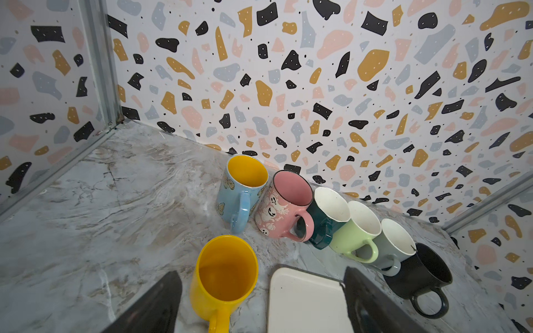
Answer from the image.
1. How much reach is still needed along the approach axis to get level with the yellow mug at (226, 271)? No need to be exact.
The yellow mug at (226, 271) is 15 cm ahead.
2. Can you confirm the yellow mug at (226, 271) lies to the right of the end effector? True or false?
false
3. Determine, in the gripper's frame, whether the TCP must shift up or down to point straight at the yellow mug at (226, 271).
Shift down.
